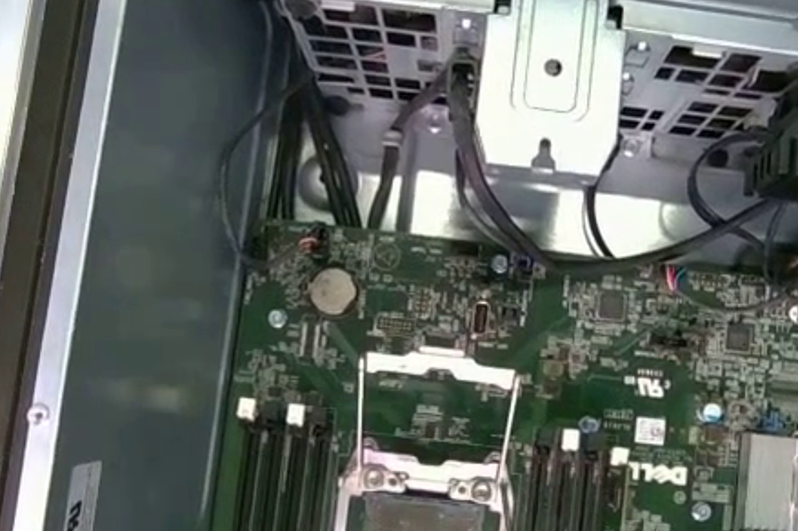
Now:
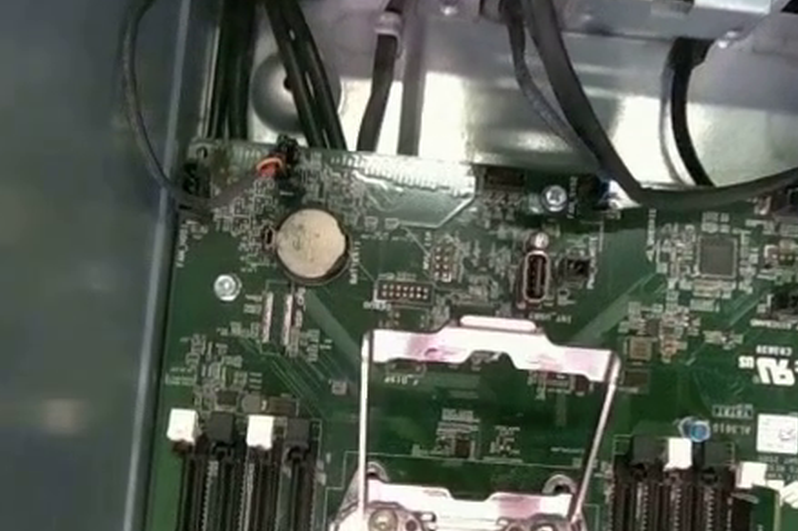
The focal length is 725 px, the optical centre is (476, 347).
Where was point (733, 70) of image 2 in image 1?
[634, 172]
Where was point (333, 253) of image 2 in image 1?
[347, 298]
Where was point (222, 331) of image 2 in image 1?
[273, 348]
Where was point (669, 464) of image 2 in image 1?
[564, 447]
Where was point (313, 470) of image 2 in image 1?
[329, 441]
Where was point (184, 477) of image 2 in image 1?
[245, 442]
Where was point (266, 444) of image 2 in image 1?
[299, 423]
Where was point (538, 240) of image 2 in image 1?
[484, 294]
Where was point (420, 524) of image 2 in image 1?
[398, 481]
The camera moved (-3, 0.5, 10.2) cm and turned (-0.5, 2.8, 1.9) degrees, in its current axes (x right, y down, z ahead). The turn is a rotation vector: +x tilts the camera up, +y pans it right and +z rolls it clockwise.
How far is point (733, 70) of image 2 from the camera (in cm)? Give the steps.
In image 1: (634, 172)
Lens distortion: small
Corrected for the turn = (634, 172) rotated by (0.5, -2.8, -1.9) degrees = (592, 162)
Shift in x = 592 − 733 = -141 px
Pixels from centre = 592 − 476 = 116 px
Depth = (focal length × move right − pixels from centre × move ahead) / shift = (725 × (-3) − 116 × 10.2) / (-141) = (-2175 − 1183.2) / (-141) = -3358.2 / (-141) = 23.8 cm
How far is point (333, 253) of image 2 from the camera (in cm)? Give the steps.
In image 1: (347, 298)
Lens distortion: small
Corrected for the turn = (347, 298) rotated by (0.5, -2.8, -1.9) degrees = (308, 296)
Shift in y = 296 − 253 = 43 px
Pixels from centre = 296 − 347 = -51 px
Depth = (focal length × move down − pixels from centre × move ahead) / shift = (725 × 0.5 − (-51) × 10.2) / 43 = (362.5 − (-520.2)) / 43 = 882.7 / 43 = 20.5 cm
